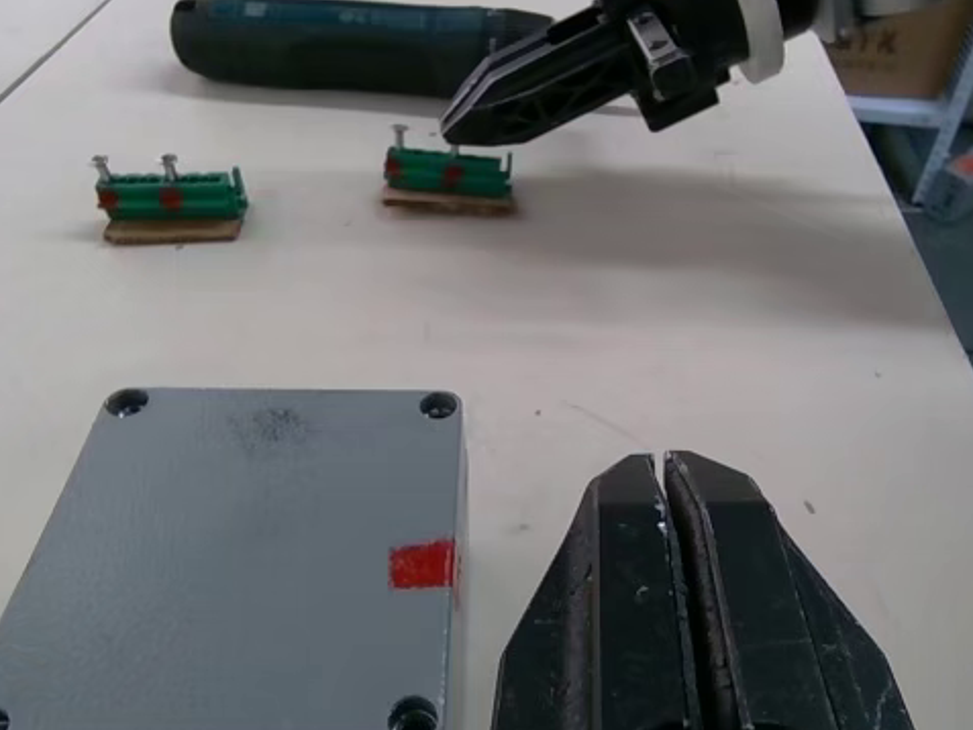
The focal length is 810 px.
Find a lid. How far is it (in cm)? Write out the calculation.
Pixel: (239, 537)
Opposite edges: (23, 577), (455, 577)
Size in pixels = 455 - 23 = 432 px
True size ~ 7.1 cm
Distance = focal length * true size / size in pixels = 810 * 7.1 / 432 = 13.3 cm
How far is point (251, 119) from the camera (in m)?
0.34
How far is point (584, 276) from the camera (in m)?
0.28
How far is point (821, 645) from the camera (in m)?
0.07
